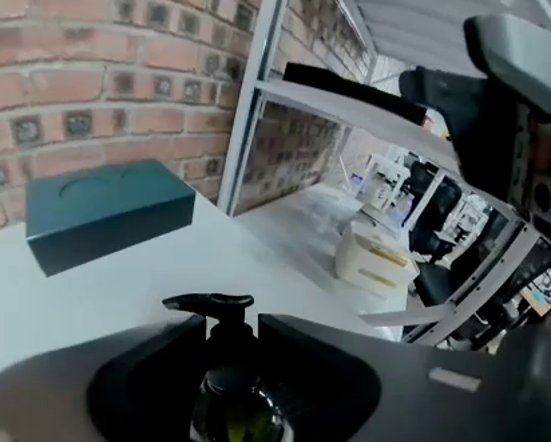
### Find the depth of the white table @ column 113, row 296. Tell me briefly.
The camera is 7.0 inches from the white table @ column 113, row 296.

### In three-dimensional space, how far apart are the white table @ column 113, row 296 and pixel column 100, row 143? Tell me briefly.
It's about 9.8 inches.

### Pixel column 100, row 143 or pixel column 182, row 95: which one is nearer the camera? Tell me briefly.
Should be pixel column 100, row 143.

### Which one is closer to the lens, pixel column 225, row 280 or pixel column 290, row 281, in this image? Tell me briefly.
Pixel column 225, row 280.

### Verify: pixel column 332, row 323 has smaller depth from the camera than pixel column 345, row 218.
yes

